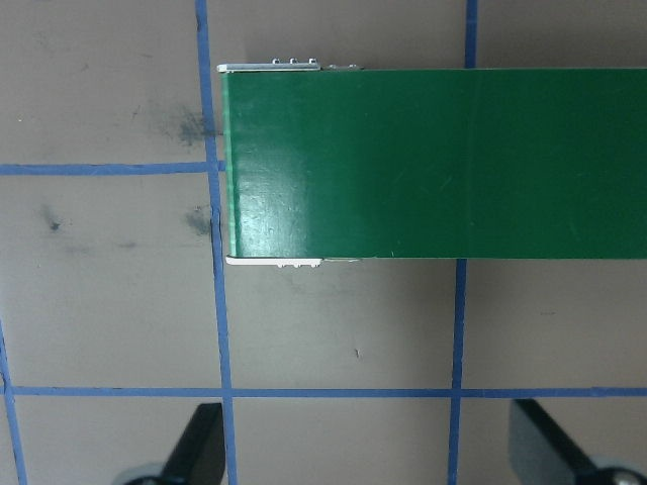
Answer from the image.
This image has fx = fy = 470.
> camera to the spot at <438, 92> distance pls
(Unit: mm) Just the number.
365
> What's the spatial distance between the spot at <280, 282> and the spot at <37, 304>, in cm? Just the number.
25.5
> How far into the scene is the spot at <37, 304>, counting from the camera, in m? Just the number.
0.484
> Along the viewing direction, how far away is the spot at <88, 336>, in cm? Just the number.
48.9
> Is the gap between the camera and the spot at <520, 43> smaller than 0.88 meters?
yes
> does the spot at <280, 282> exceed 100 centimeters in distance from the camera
no
